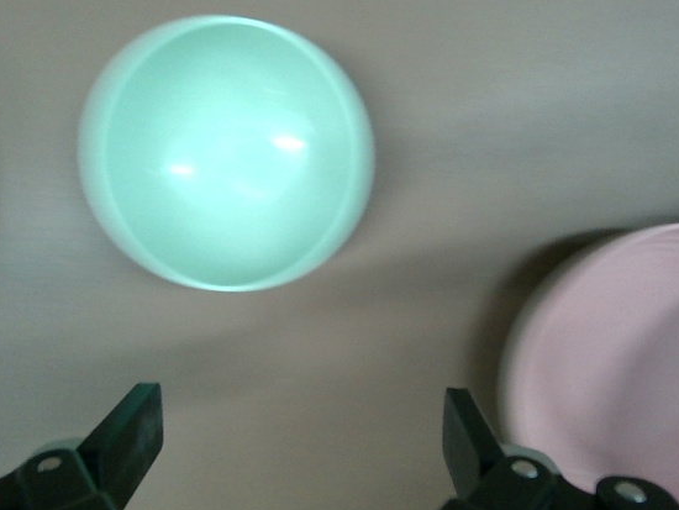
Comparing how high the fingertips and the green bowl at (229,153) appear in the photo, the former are lower.
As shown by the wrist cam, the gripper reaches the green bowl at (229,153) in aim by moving up.
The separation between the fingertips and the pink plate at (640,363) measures 254 millimetres.
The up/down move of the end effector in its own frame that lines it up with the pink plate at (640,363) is 35 millimetres down.
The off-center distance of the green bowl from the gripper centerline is 50 millimetres to the left.
